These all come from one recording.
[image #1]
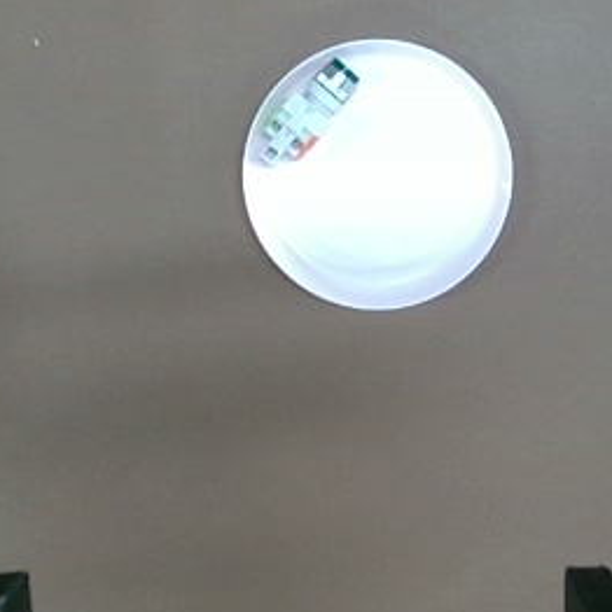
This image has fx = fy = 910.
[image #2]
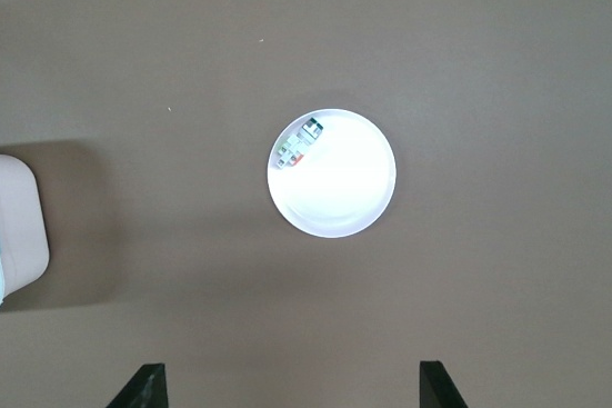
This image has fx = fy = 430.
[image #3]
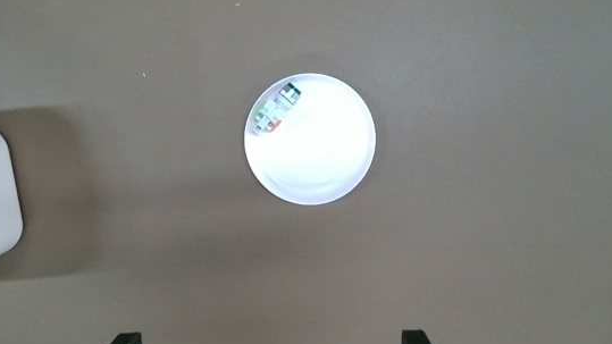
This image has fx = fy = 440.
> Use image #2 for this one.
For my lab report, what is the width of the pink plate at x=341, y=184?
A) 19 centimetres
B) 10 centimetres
A
